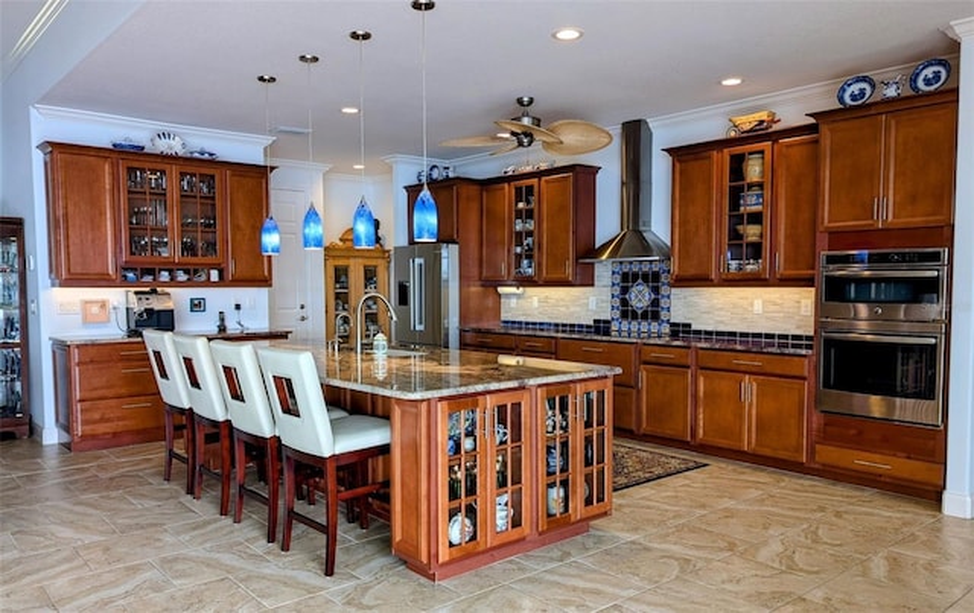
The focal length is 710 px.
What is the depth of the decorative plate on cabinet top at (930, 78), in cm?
432.0
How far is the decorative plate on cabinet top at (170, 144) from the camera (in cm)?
604.3
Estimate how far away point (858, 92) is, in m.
4.68
